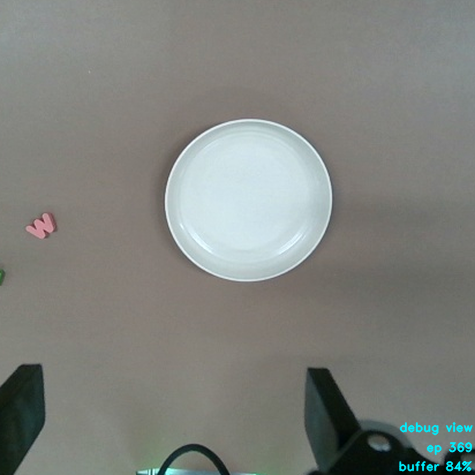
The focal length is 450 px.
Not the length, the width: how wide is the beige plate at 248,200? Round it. About 8 inches
